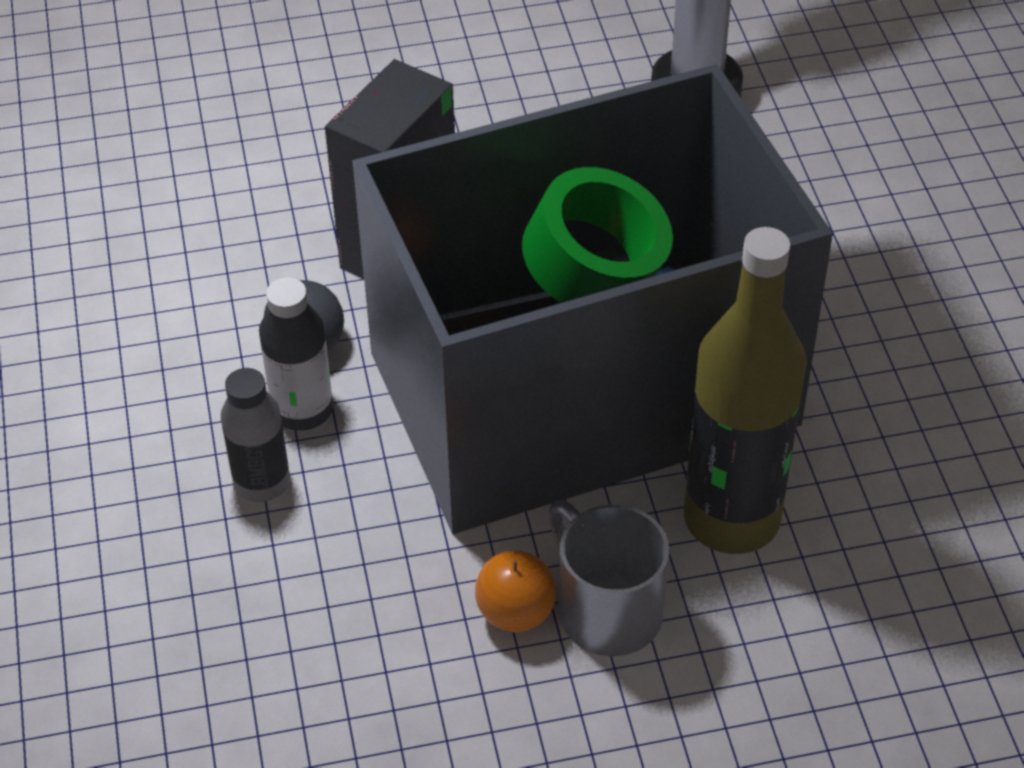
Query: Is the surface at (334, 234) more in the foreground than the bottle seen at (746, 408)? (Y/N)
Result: N.
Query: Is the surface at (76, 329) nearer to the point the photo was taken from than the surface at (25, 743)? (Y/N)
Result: N.
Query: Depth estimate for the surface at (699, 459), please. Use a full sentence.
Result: As far as I can tell, the surface at (699, 459) is 1.46 meters from the camera.
